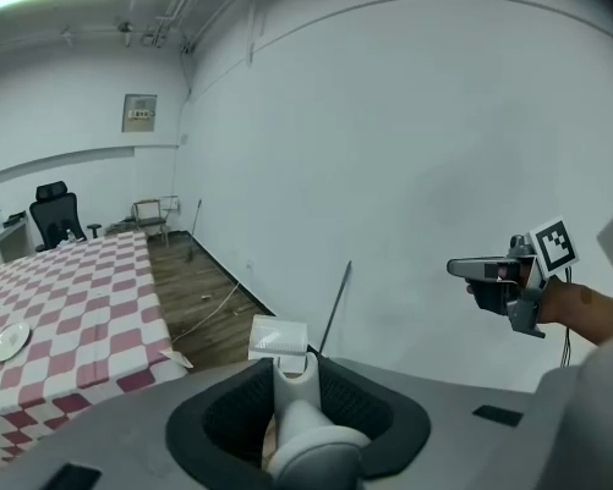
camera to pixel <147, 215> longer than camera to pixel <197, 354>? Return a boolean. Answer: true
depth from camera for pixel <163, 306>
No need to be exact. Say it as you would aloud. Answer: one hundred twenty-eight centimetres
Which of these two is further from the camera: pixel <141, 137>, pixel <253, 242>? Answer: pixel <141, 137>
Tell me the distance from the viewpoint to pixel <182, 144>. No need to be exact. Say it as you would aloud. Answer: two hundred thirty-one centimetres
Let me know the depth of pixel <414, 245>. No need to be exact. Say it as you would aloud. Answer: seventy centimetres
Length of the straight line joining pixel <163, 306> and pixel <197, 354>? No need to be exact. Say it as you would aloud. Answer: sixty-four centimetres
